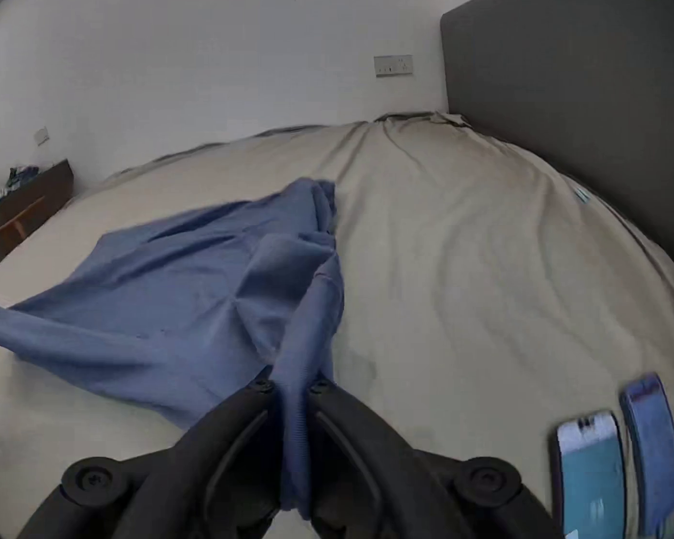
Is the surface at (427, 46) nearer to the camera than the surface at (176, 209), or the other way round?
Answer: surface at (176, 209)
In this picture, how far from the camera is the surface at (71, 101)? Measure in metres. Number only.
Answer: 0.86
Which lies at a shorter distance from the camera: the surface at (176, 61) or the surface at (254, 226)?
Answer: surface at (254, 226)
